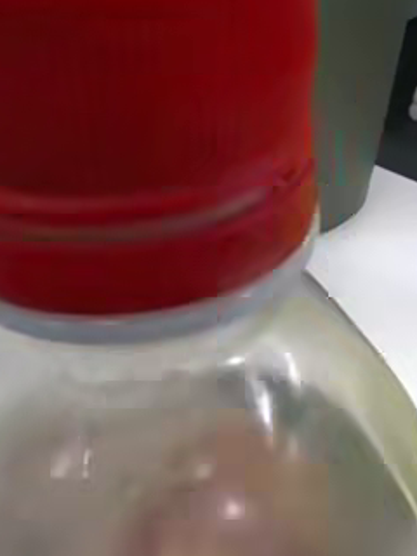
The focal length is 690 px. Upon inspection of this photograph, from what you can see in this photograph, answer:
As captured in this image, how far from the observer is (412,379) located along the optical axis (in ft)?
1.004

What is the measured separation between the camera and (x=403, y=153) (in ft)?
6.958

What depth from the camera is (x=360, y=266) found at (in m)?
0.378

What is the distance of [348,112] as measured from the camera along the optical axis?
36.1 centimetres

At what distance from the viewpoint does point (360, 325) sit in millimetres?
338

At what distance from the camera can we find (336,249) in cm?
39.4

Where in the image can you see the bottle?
(162, 508)

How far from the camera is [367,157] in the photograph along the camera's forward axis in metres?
0.400
